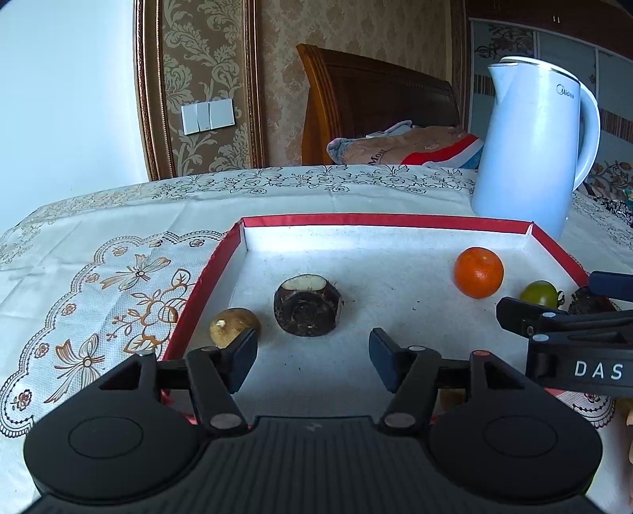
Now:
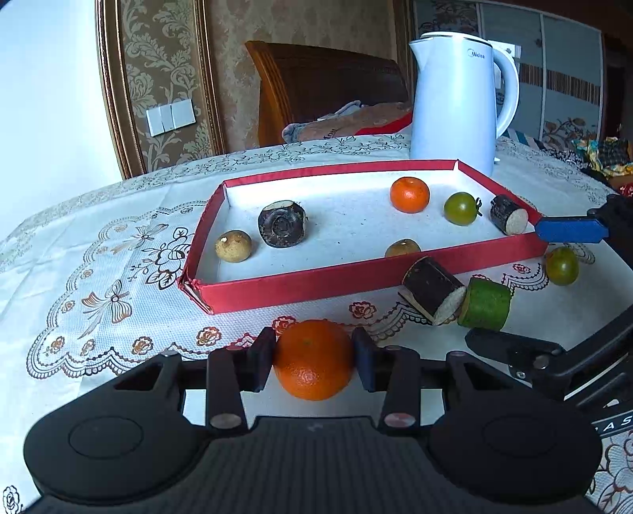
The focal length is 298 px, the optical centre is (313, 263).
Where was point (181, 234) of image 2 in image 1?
[181, 281]
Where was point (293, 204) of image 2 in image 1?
[326, 285]
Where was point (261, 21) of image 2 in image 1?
[316, 25]
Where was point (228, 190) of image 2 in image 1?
[246, 230]
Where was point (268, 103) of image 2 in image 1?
[316, 113]
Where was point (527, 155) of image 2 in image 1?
[590, 211]
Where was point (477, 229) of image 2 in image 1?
hidden
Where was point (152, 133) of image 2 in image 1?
[186, 131]
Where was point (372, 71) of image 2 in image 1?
[426, 91]
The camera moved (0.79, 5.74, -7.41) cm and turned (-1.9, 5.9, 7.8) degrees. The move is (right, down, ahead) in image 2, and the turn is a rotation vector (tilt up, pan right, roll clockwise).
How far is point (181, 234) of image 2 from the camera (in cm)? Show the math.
Same point in image 1: (181, 281)
Lens distortion: too large to triangulate
Depth by eye ≈ 30.8 cm
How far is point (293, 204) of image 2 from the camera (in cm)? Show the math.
Same point in image 1: (326, 285)
Lens distortion: small
Without the rotation = (326, 285) rotated by (1.9, -5.9, -7.8) degrees = (298, 275)
Parallax in y = 275 − 204 = 71 px
Pixels from centre = 275 − 263 = 12 px
Depth = (focal length × move down − pixels from centre × move ahead) / parallax = (298 × 5.74 − 12 × (-7.41)) / 71 = (1710.52 − (-88.92)) / 71 = 1799.44 / 71 = 25.3 cm
